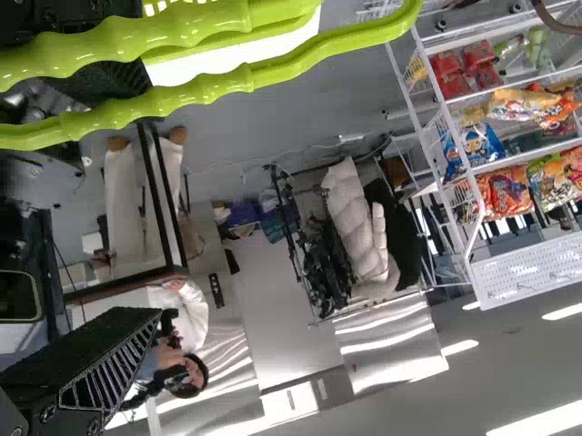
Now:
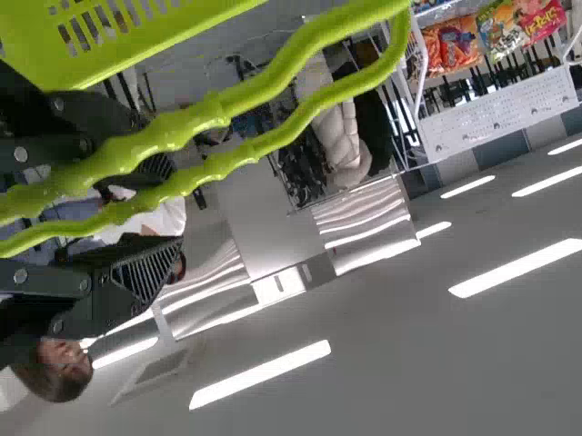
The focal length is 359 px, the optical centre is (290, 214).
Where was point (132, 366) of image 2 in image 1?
out of view
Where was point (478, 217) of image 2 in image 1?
[508, 339]
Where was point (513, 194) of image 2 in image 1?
[544, 317]
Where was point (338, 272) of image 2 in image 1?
[357, 393]
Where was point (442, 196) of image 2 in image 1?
[464, 307]
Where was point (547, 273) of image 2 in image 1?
out of view
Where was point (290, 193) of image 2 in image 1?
[313, 301]
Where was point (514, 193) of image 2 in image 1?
[545, 316]
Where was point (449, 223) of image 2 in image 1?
[476, 342]
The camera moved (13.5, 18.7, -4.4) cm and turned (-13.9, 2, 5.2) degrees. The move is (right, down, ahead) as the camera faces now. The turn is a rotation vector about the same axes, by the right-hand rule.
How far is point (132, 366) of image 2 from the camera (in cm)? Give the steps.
Match in image 1: out of view, so can't triangulate
Estimated depth ≈ 441.2 cm
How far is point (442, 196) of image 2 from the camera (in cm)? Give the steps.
Match in image 1: (464, 307)
Lens distortion: small
Without the rotation = (464, 307) rotated by (13.9, -2, -5.2) degrees = (448, 203)
Parallax in y = 203 − 196 = 7 px, too small to triangulate
Estimated depth ≈ 756.3 cm
